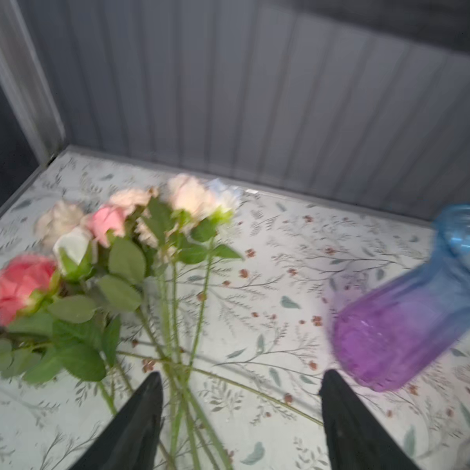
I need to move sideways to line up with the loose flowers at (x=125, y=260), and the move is 14.9 centimetres left.
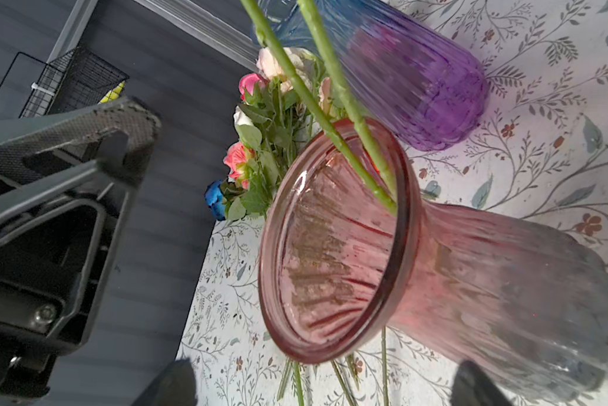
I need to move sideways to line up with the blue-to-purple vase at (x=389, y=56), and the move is 5.9 centimetres right.
